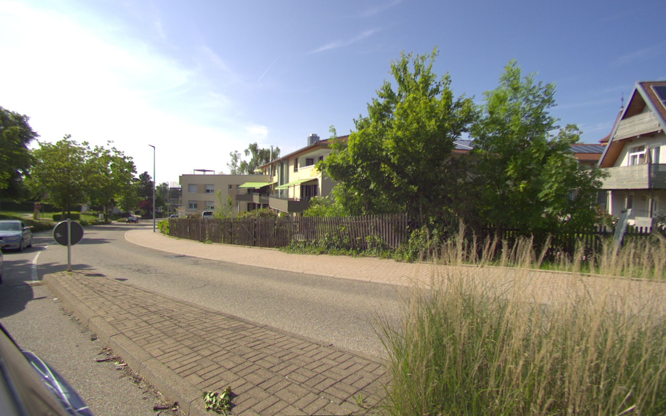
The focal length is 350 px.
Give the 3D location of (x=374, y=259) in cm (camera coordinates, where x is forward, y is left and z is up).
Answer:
(974, -130, -145)

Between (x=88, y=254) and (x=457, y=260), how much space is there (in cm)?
1439

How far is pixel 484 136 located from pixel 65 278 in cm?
1022

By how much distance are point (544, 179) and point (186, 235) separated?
18.4m

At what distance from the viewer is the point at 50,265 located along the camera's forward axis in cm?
1097

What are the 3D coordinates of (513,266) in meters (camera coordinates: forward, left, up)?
(7.60, -4.08, -1.28)

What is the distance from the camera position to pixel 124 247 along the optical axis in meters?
18.4

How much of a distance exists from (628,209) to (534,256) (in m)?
2.48

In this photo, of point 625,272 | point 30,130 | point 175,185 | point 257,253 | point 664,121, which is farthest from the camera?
point 175,185

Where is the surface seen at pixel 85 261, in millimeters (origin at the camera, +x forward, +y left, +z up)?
(11981, 8374, -1832)

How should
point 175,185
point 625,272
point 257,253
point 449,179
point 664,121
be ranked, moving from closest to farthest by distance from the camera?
1. point 625,272
2. point 449,179
3. point 257,253
4. point 664,121
5. point 175,185

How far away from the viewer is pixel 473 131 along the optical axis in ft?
32.8

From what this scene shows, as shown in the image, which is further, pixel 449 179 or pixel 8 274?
pixel 8 274

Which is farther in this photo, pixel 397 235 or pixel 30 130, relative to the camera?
pixel 30 130

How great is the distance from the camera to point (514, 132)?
8253 mm

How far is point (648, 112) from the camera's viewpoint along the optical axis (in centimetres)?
2207

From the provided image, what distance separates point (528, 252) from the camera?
9052 millimetres

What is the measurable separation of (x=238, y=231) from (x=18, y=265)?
24.4ft

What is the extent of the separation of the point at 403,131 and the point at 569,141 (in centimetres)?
401

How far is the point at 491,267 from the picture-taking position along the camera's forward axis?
308 inches

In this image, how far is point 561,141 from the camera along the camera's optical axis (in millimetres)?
8692

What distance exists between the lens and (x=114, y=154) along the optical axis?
6342cm

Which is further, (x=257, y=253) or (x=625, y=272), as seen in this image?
(x=257, y=253)
